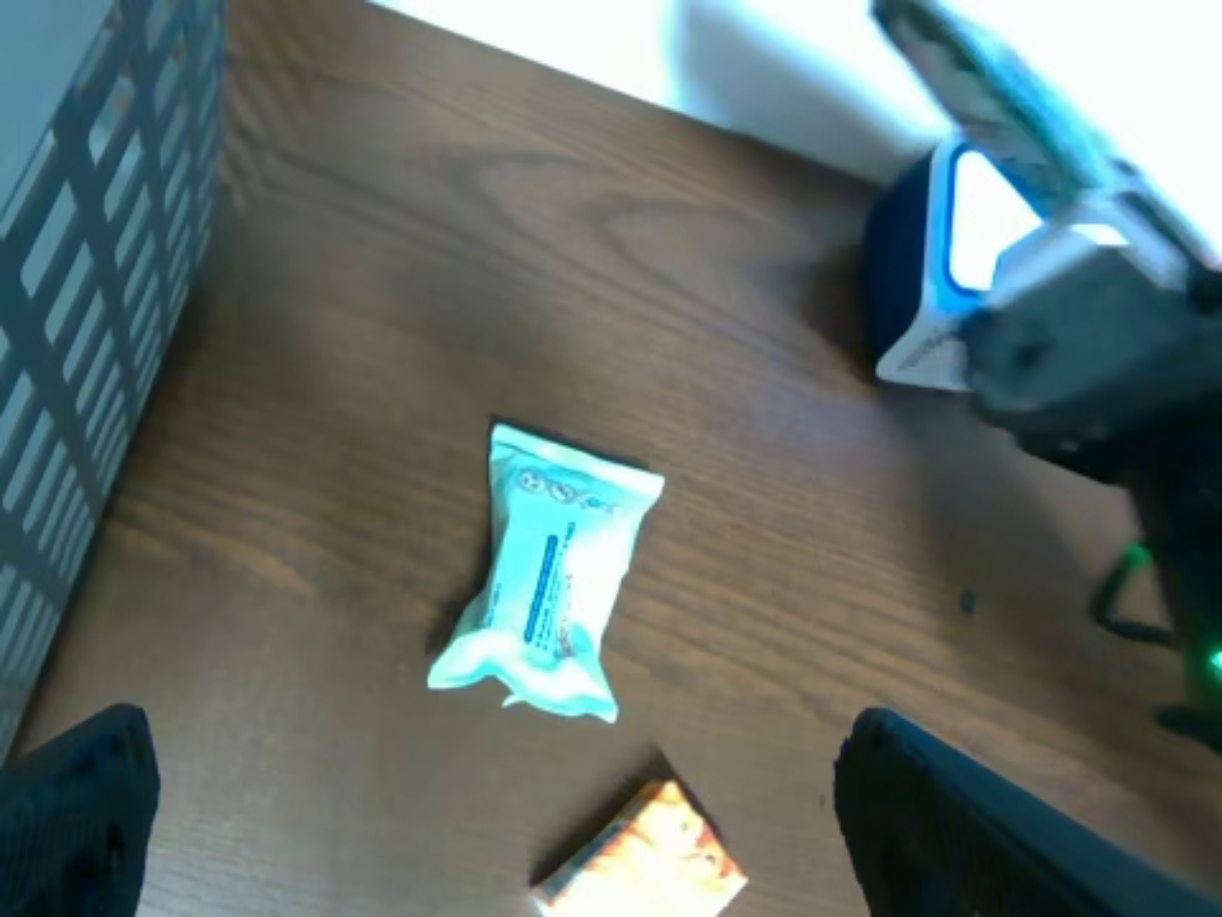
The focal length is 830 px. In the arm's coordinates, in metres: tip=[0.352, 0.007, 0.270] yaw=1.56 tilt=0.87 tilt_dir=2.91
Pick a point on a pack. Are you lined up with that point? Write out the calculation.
Pack: pixel (1019, 115)
Going straight down, the gripper lands at: (320, 780)
Error right in the picture ≈ 0.201 m
Error up in the picture ≈ 0.209 m
Picture right, in the arm's axes = (cos(yaw), sin(yaw)) = (cos(1.56), sin(1.56)) = (0.011, 1.000)
Picture up, in the arm's axes = (-sin(yaw), cos(yaw)) = (-1.000, 0.011)
Move = error right · picture right + error up · picture up = 0.201 · (0.011, 1.000) + 0.209 · (-1.000, 0.011) = (-0.207, 0.203) m
Goal = tip + move = (0.352, 0.007) + (-0.207, 0.203) = (0.145, 0.210) m
Length of the move = √((-0.207)² + 0.203²) = 0.290 m
Lined up (within 0.02 m)? 0.290 ≥ 0.02, so no
